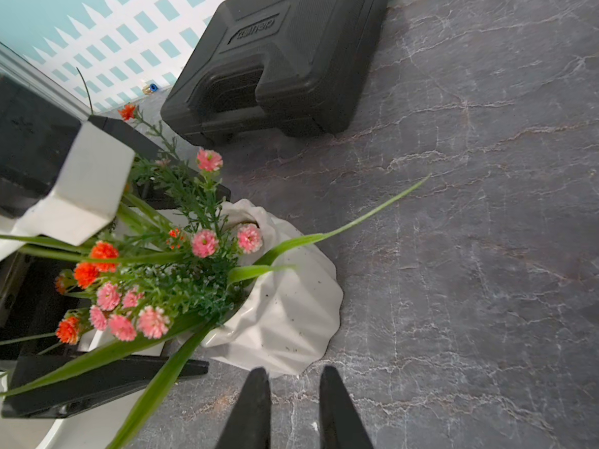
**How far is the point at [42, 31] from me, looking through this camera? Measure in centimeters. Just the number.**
63.2

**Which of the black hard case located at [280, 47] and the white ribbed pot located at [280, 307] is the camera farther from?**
black hard case

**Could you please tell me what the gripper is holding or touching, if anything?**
The gripper doesn't appear to be holding or touching anything.

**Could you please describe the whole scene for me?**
A white pot with an angular, textured surface holds pink and orange flowers and long green leaves on a dark grey, marble-patterned surface. A black hard case with a handle lies behind it, near a pale lattice pattern. Some black and white objects sit at the left, partly hidden by the leaves.

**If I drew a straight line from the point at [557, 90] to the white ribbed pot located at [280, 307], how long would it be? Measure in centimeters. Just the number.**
21.5

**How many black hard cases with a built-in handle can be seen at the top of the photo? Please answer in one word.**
One

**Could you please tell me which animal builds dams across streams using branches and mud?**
The beaver

